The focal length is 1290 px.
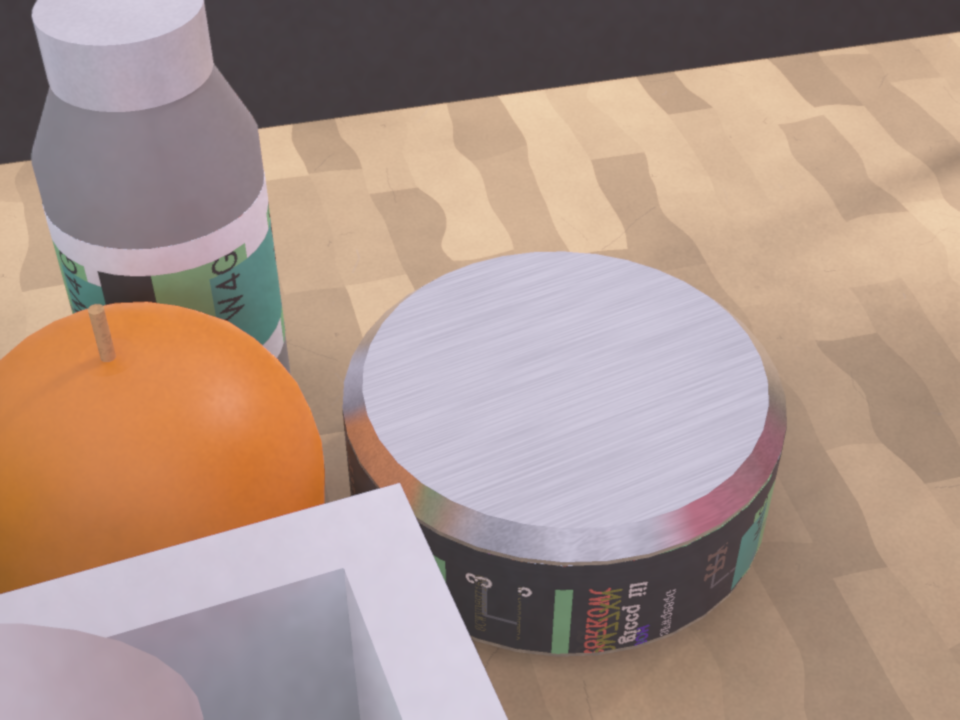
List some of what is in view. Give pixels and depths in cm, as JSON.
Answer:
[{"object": "can", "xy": [571, 446], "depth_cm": 23.1}]

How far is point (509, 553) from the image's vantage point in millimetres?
218

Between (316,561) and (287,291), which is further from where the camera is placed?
(287,291)

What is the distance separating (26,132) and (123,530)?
37.4cm

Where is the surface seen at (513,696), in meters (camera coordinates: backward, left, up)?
(-0.233, -0.006, -0.061)

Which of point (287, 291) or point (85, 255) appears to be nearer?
point (85, 255)

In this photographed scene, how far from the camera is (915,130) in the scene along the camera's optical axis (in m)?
0.375

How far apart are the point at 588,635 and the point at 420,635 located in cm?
8.4

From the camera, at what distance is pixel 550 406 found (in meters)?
0.239

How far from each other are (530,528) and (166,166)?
0.303 feet

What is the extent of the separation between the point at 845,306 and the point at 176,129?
16.9cm

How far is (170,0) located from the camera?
0.231m

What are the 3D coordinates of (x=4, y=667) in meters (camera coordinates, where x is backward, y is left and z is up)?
(-0.109, 0.040, -0.026)

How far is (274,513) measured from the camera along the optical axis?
0.212 meters

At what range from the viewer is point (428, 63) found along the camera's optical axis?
556 mm

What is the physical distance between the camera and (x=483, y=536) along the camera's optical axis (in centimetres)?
21.9

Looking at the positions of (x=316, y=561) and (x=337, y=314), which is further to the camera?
(x=337, y=314)

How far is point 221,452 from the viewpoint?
0.675 ft
